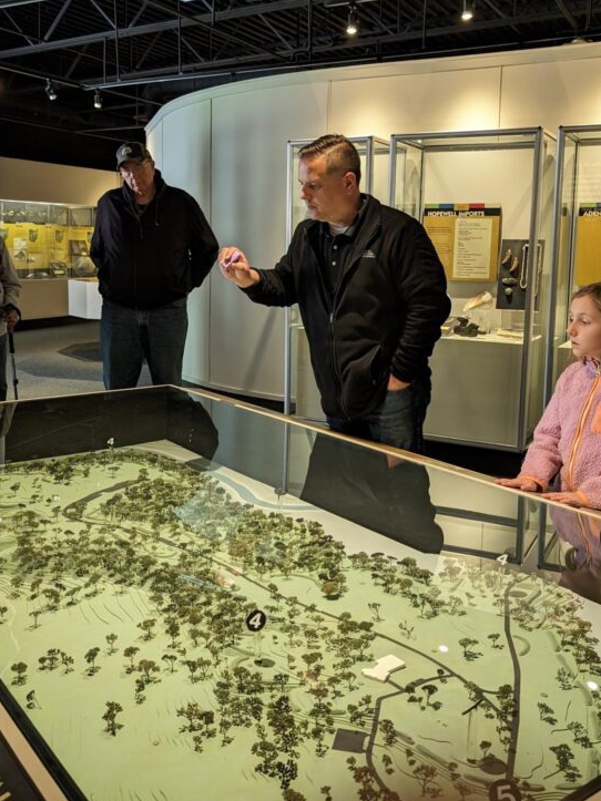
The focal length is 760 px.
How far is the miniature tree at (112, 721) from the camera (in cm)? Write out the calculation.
Endpoints: (111, 701), (113, 737)
Physical span ≈ 5.1 cm
Span in pixels = √((113 − 111)² + (737 − 701)²) = 36 px
Depth = focal length × physical span / span in pixels = 760 × 5.1 / 36 = 107.7 cm
